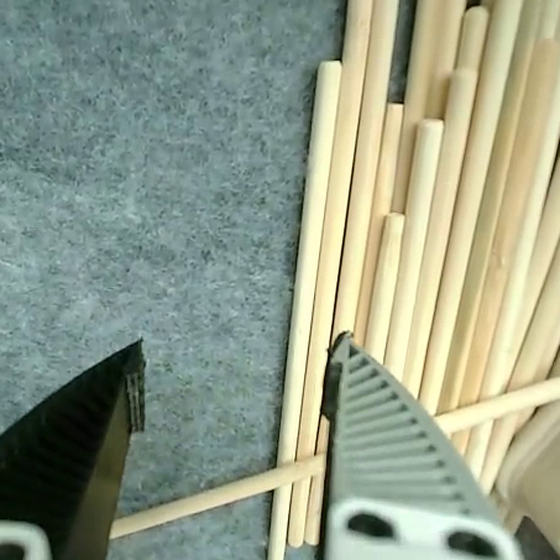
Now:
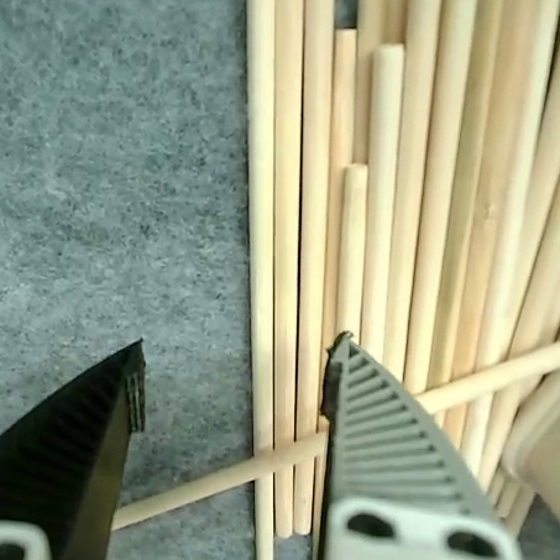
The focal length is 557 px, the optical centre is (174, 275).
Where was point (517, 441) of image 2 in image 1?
[510, 467]
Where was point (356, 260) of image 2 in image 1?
[387, 295]
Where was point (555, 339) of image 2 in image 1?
[548, 377]
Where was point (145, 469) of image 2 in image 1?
[174, 474]
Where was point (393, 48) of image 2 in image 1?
[435, 122]
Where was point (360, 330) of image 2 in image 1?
[384, 356]
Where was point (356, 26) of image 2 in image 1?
[404, 102]
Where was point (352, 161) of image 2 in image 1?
[391, 211]
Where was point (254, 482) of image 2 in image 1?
[272, 492]
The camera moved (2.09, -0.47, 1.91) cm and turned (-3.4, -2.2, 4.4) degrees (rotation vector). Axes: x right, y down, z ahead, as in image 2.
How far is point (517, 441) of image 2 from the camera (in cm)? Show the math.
Same point in image 1: (510, 467)
Lens distortion: small
Corrected for the turn = (510, 467) rotated by (3.4, 2.2, -4.4) degrees = (546, 408)
Parallax in y = 408 - 441 = -33 px
Pixels from centre = 408 - 275 = 133 px
Depth = (focal length * move down - pixels from centre * move ahead) / parallax = (557 * (-0.47) - 133 * 1.91) / (-33) = (-261.79 - 254.03) / (-33) = -515.82 / (-33) = 15.6 cm
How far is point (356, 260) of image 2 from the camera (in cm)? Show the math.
Same point in image 1: (387, 295)
Lens distortion: small
Corrected for the turn = (387, 295) rotated by (3.4, 2.2, -4.4) degrees = (412, 245)
Parallax in x = 412 - 356 = 56 px
Pixels from centre = 412 - 174 = 238 px
Depth = (focal length * move right - pixels from centre * move ahead) / parallax = (557 * 2.09 - 238 * 1.91) / 56 = (1164.13 - 454.58) / 56 = 709.55 / 56 = 12.7 cm
